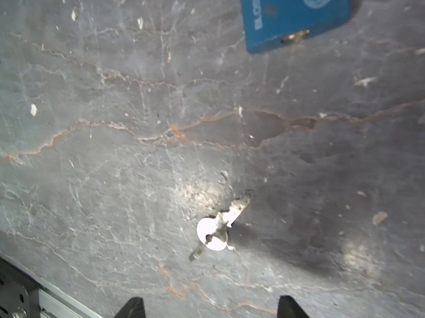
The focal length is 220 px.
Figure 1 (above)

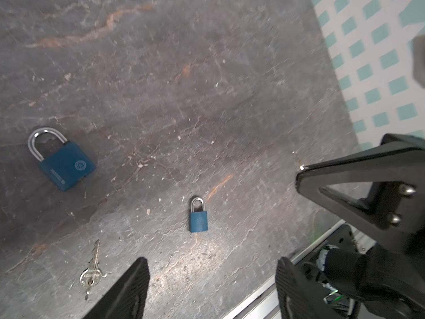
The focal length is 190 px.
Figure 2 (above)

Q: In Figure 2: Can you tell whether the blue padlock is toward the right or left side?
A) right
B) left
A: B
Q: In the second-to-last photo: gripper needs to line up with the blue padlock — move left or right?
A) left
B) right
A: B
